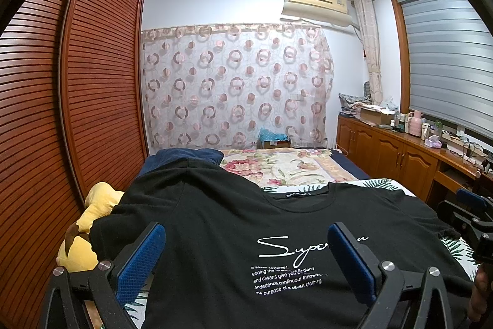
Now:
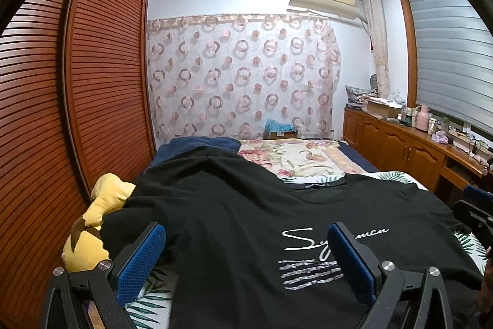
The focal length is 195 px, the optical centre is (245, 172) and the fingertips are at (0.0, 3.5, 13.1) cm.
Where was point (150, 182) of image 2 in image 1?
[135, 191]
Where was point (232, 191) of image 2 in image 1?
[210, 201]
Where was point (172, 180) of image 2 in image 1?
[154, 190]
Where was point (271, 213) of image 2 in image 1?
[248, 222]
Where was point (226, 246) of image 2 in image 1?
[199, 252]
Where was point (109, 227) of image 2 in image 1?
[99, 233]
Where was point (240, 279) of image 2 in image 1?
[211, 284]
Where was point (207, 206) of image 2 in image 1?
[183, 215]
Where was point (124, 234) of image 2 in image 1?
[114, 240]
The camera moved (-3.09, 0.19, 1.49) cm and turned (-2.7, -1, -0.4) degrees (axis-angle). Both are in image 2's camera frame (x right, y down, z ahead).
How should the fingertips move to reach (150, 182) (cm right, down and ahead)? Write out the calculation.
Same point in image 1: (135, 191)
Lens distortion: too large to triangulate
Depth by eye ≈ 27.0 cm
Right of the camera ≈ -14.5 cm
Down from the camera ≈ 1.6 cm
From the fingertips = (right, down, depth) - fingertips = (-14.5, 1.6, 27.0) - (0.0, 3.5, 13.1) = (-14.5, -1.9, 13.9) cm
Is that point where the fingertips would close? no
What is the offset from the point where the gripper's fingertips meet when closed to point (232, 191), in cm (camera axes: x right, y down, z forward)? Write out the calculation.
Same point in image 1: (210, 201)
Lens distortion: too large to triangulate
Depth by eye ≈ 28.4 cm
Right of the camera = (x - centre x) × depth / focal length = (232 - 245) × 28.4 / 195 = -1.9 cm
Down from the camera = (y - centre y) × depth / focal length = (191 - 172) × 28.4 / 195 = 2.8 cm
From the fingertips = (right, down, depth) - fingertips = (-1.9, 2.8, 28.4) - (0.0, 3.5, 13.1) = (-1.9, -0.7, 15.3) cm
Is that point where the fingertips would close? no
